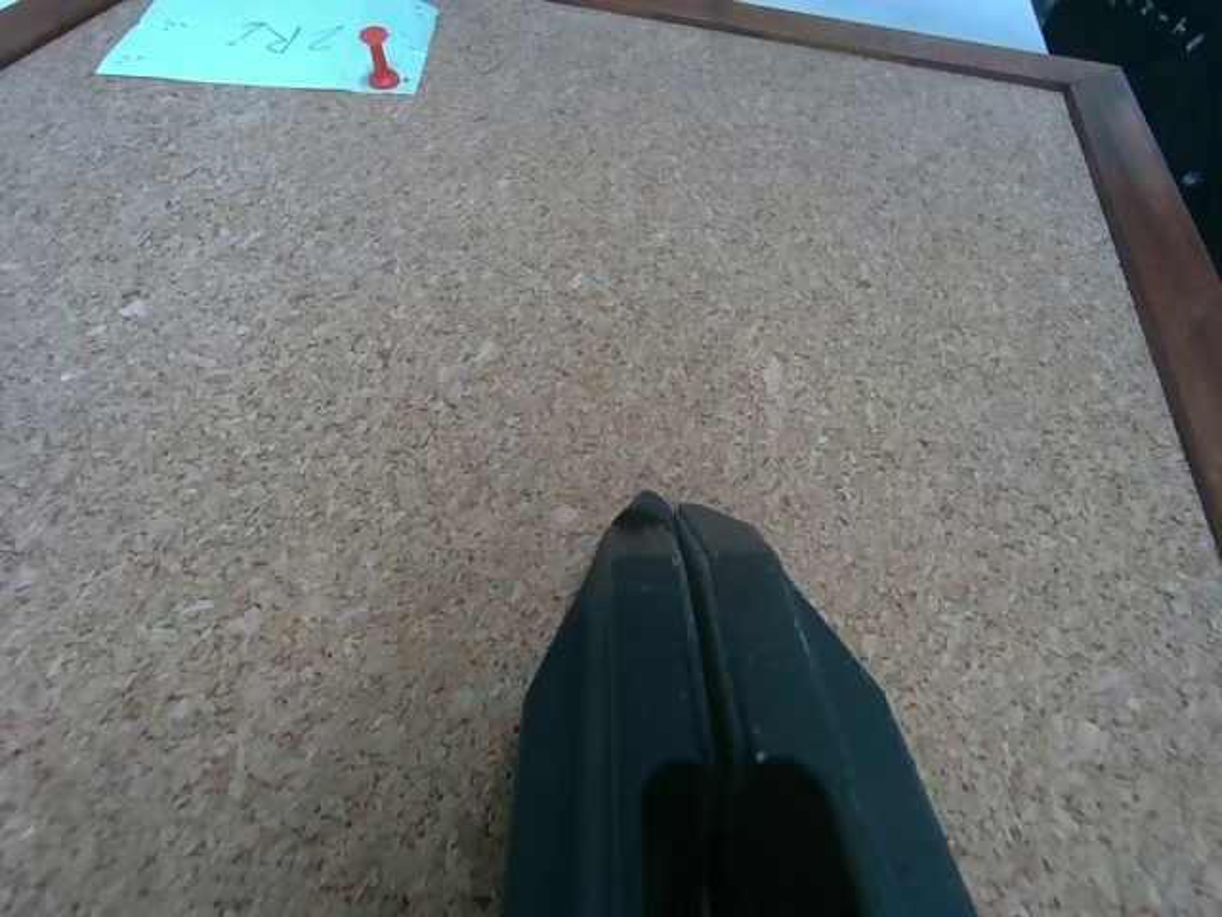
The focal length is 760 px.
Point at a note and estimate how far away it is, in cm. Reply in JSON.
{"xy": [235, 42], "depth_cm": 19.0}
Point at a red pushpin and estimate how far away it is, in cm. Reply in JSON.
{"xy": [384, 77], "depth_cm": 18.4}
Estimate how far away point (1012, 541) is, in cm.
11.1
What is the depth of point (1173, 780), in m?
0.091
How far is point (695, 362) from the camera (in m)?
0.130
